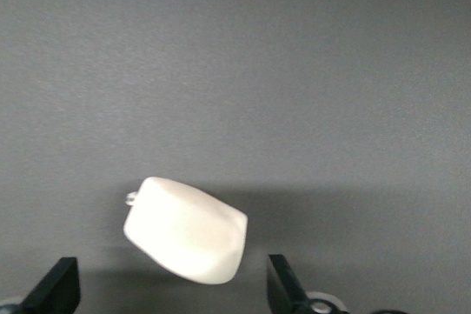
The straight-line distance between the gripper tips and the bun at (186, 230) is 2.4 centimetres.
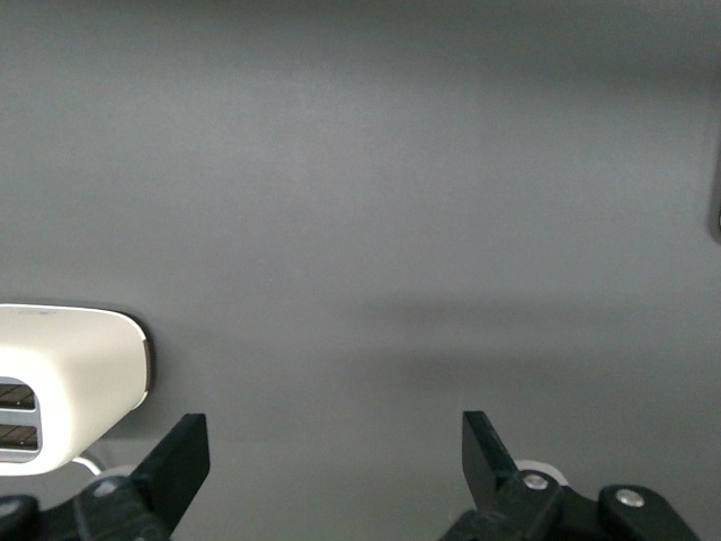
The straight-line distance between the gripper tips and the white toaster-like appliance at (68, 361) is 38.2 centimetres.
